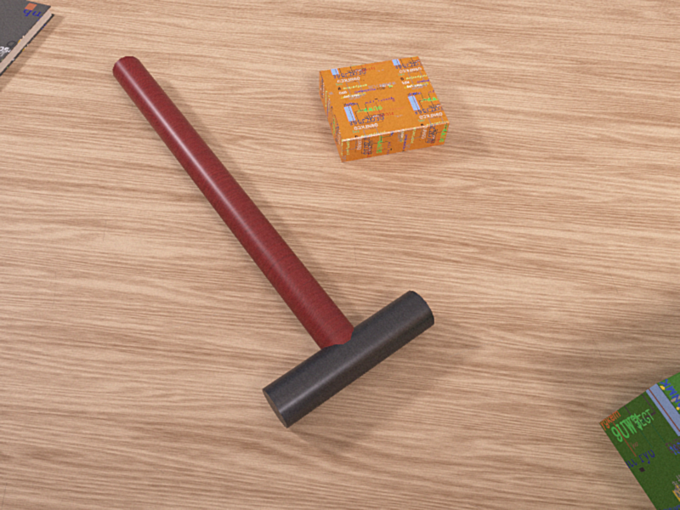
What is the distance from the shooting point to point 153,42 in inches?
20.26

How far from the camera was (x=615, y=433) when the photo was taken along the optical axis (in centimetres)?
33.5

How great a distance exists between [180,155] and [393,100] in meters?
0.165

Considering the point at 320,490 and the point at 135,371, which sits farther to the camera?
the point at 135,371

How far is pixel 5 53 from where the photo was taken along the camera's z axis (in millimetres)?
488

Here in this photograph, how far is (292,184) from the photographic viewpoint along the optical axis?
1.432ft

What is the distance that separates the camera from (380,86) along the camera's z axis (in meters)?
0.457

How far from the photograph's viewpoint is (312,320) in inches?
13.94

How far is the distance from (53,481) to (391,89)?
0.349m

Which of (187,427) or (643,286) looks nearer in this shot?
(187,427)

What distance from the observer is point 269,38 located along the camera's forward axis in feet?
1.710

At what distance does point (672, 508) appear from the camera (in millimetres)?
310

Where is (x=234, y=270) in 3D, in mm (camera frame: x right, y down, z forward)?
(-72, 11, 397)

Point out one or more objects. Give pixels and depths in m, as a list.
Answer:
- hammer (280, 267): 0.371 m
- box (382, 108): 0.445 m

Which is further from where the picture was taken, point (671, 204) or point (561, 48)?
point (561, 48)

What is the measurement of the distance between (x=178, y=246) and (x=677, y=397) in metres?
0.312

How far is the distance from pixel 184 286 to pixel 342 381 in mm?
128

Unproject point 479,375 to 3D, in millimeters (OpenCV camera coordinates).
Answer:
(87, 75, 363)
